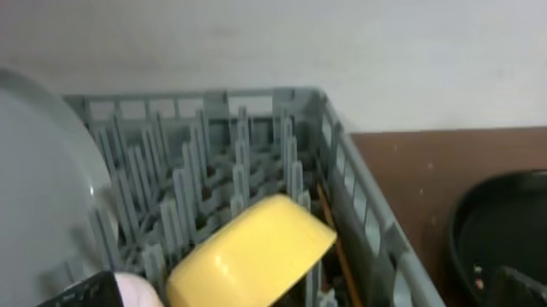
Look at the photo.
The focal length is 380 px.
(1) Pixel (465,264) and pixel (270,227): which one is nearer to the camera?
Solution: pixel (270,227)
